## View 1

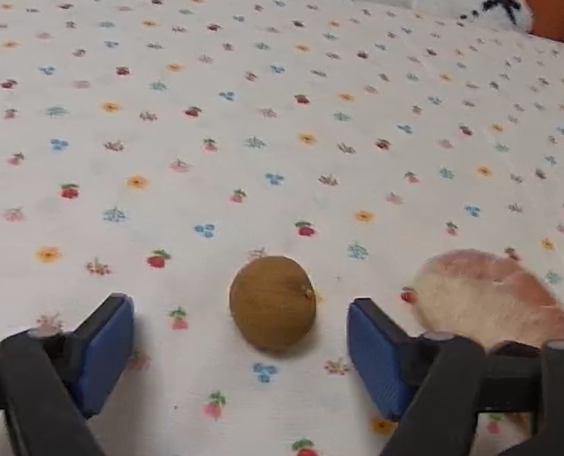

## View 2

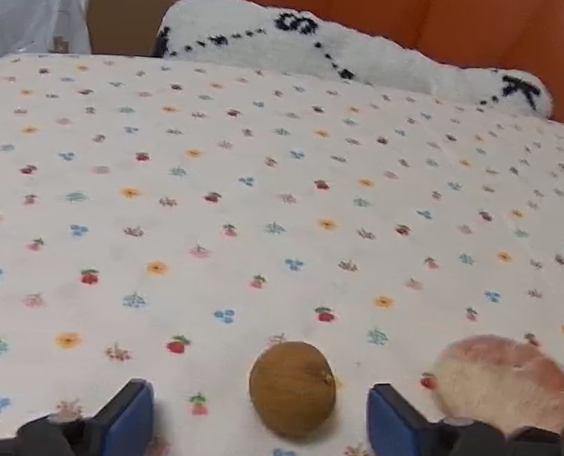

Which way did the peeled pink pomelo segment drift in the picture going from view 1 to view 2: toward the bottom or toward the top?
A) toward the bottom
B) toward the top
A) toward the bottom
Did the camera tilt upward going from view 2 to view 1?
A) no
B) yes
A) no
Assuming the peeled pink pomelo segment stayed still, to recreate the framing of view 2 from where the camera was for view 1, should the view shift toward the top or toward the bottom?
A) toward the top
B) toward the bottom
A) toward the top
